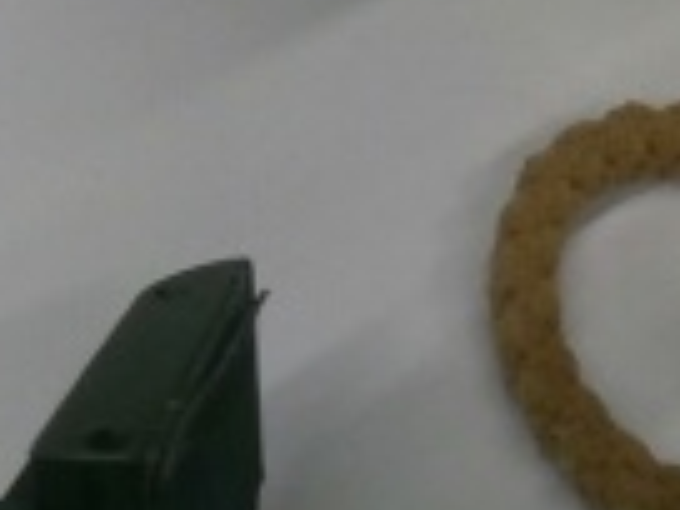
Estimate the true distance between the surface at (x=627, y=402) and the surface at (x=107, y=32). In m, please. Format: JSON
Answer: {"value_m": 0.082}
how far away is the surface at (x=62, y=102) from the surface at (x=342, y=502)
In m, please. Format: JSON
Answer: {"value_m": 0.063}
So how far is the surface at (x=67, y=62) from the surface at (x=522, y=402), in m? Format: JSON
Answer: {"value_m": 0.073}
